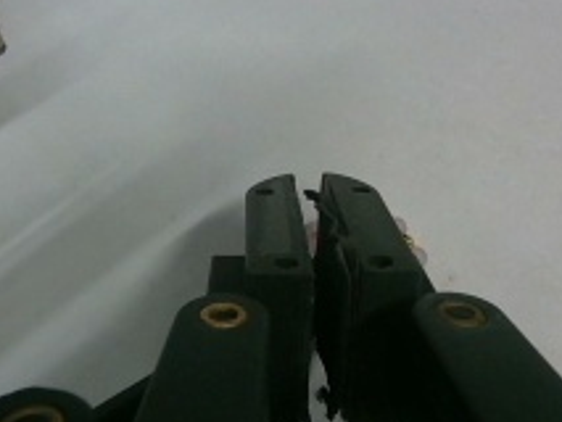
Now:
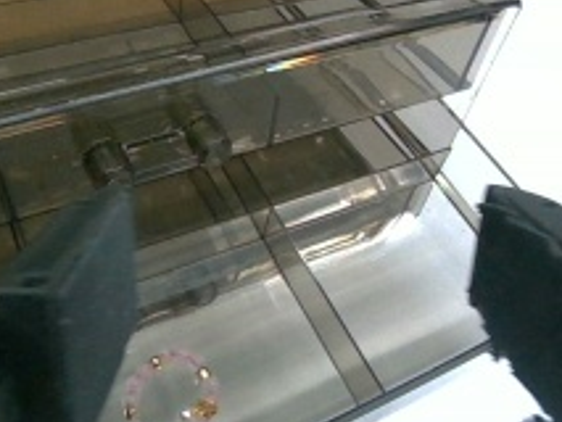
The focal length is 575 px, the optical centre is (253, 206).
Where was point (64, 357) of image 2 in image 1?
on the gripper
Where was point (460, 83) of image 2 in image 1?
out of view
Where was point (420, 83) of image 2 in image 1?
out of view
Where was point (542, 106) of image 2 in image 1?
out of view
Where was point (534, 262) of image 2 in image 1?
on the gripper
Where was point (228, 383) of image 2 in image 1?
out of view
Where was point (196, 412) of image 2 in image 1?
out of view
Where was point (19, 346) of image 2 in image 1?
on the gripper
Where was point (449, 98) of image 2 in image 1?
out of view
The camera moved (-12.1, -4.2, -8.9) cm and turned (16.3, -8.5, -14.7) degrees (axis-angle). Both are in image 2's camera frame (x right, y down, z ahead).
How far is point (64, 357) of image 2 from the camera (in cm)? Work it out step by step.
Match in image 1: it moves with the camera, so can't triangulate
Estimated depth ~ 7.2 cm
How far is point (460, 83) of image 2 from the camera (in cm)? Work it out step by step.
Match in image 1: out of view, so can't triangulate
Estimated depth ~ 19.0 cm
